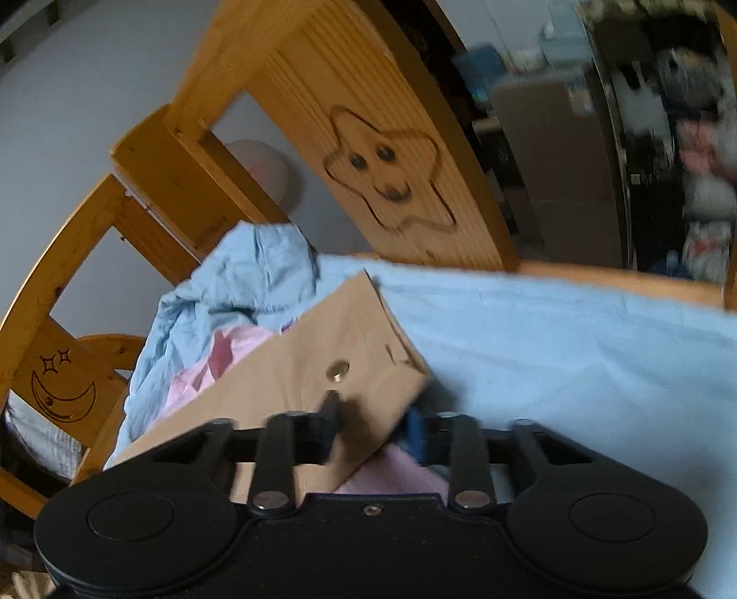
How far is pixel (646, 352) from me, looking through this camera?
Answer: 10.2 centimeters
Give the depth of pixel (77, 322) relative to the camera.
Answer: 135.3 centimeters
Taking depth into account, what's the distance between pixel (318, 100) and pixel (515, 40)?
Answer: 174.8 centimeters
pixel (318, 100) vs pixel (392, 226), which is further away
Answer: pixel (392, 226)
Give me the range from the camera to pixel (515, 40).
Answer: 119.0 centimeters
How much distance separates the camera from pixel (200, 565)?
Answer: 3.6 centimeters
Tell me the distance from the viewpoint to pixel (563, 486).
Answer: 5.5 centimeters
